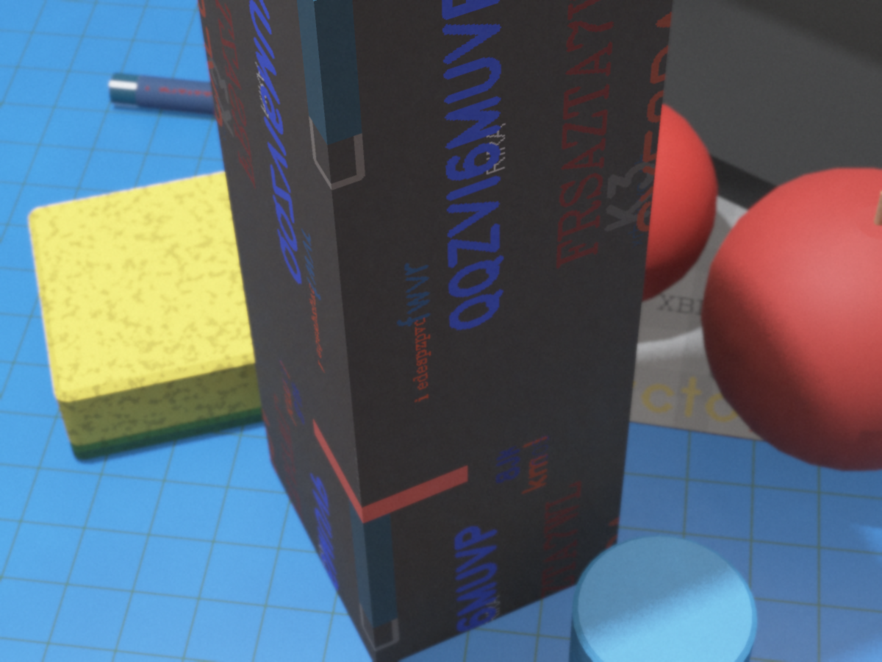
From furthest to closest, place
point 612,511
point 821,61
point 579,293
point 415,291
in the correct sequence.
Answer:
point 821,61 → point 612,511 → point 579,293 → point 415,291

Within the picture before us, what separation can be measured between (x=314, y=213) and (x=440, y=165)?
1.05 inches

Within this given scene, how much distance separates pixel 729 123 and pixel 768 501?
129 millimetres

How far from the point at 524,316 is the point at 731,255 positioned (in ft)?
0.351

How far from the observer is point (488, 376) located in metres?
0.373

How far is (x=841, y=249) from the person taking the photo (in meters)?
0.433

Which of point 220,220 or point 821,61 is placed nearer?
point 220,220

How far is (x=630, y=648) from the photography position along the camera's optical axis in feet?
1.290

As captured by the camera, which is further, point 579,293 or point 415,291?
point 579,293

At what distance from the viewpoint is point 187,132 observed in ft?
1.869

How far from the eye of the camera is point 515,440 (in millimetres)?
396

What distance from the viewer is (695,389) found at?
0.498 m

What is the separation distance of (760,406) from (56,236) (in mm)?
201

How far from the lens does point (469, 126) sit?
316mm

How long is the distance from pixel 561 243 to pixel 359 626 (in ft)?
0.447

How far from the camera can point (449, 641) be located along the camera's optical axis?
1.473 ft

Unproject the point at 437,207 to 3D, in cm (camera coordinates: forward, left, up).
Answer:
(32.8, 0.1, 2.3)

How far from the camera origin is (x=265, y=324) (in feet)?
1.368

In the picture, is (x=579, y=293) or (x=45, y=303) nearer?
(x=579, y=293)

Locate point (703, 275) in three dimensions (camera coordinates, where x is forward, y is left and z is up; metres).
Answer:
(0.525, -0.077, 0.016)

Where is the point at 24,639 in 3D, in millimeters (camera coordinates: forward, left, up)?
(451, 106, -78)

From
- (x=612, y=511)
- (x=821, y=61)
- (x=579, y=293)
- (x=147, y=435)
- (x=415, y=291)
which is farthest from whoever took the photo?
(x=821, y=61)

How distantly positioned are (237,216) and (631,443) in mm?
141
